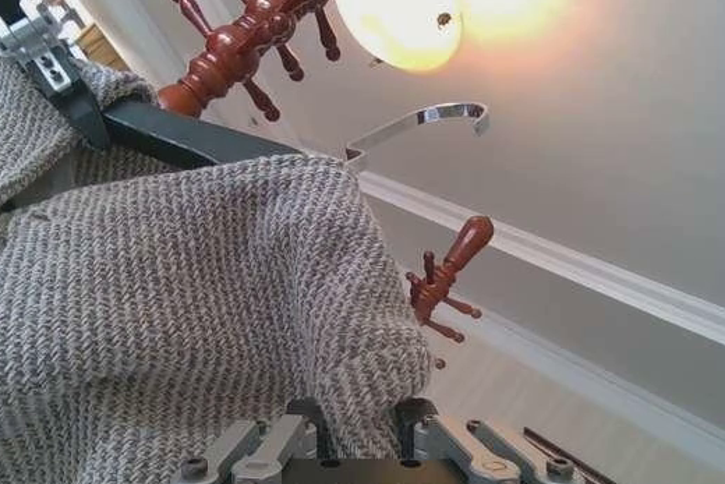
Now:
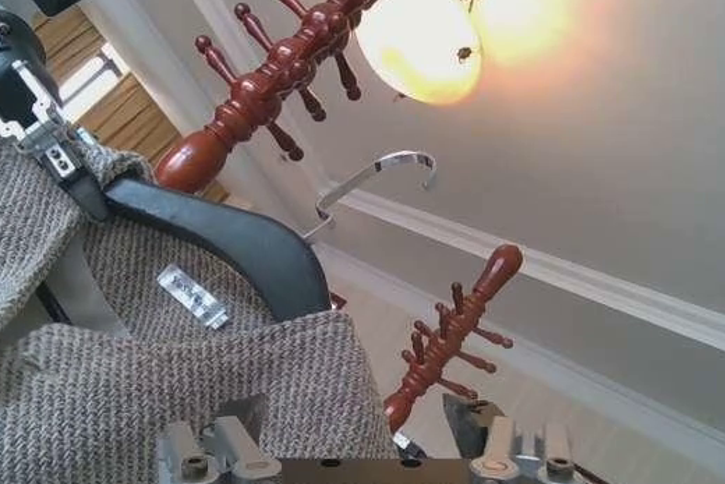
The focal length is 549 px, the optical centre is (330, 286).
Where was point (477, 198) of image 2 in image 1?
[449, 170]
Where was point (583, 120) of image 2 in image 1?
[557, 94]
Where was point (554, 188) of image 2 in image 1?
[525, 162]
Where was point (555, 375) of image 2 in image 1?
[517, 347]
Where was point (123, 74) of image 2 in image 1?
[86, 26]
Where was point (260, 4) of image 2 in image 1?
out of view
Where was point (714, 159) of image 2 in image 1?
[681, 138]
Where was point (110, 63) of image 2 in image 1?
[72, 13]
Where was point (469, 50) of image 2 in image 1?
[448, 16]
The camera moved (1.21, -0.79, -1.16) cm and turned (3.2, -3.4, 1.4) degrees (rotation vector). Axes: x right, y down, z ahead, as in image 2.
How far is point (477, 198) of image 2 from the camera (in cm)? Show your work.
Match in image 1: (449, 170)
Lens distortion: small
Without the rotation = (449, 170) rotated by (-3.2, 3.4, -1.4) degrees = (480, 197)
Disparity in x = 480 - 477 = 3 px, too small to triangulate
Depth by eye ~ 317.0 cm
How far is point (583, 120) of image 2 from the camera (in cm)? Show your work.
Match in image 1: (557, 94)
Lens distortion: small
Without the rotation = (557, 94) rotated by (-3.2, 3.4, -1.4) degrees = (587, 117)
Disparity in x = 587 - 583 = 4 px, too small to triangulate
Depth by eye ~ 217.9 cm
